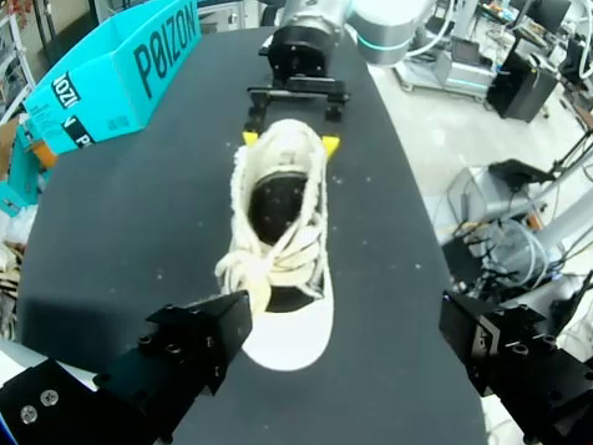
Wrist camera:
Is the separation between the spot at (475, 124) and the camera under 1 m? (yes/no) no
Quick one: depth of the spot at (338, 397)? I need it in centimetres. about 20.6 cm
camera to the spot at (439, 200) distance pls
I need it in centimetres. about 115.1 cm
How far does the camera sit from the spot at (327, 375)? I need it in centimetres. about 21.7 cm
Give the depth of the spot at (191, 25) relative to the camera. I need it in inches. about 18.7 in
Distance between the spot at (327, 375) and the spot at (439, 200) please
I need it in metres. about 1.176 m
